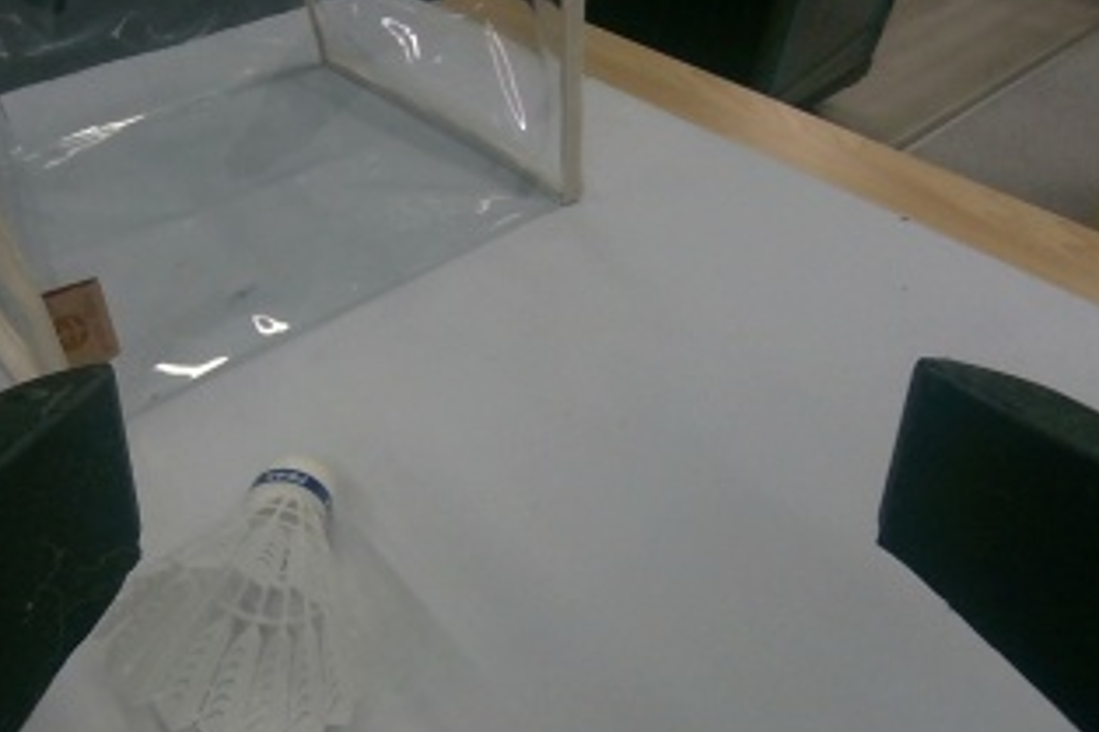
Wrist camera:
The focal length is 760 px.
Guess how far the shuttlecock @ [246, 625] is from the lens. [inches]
~8.5 inches.
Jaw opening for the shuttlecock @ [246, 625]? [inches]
~2.5 inches.
